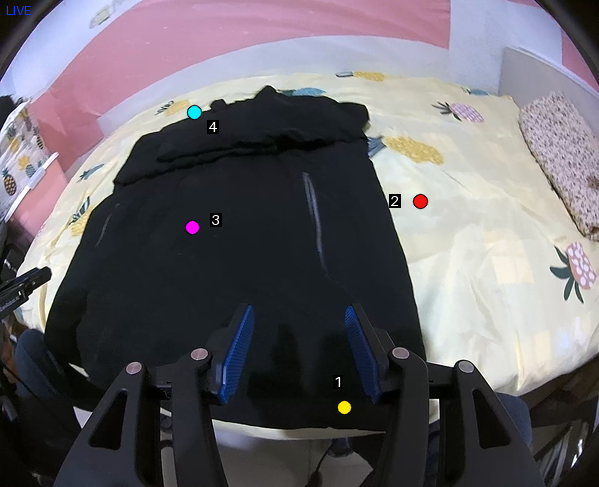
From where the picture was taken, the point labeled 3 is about 0.239m away.
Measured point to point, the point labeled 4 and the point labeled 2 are 0.705m apart.
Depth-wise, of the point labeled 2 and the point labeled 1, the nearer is the point labeled 1.
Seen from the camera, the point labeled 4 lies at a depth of 0.595m.
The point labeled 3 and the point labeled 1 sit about 0.228m from each other.
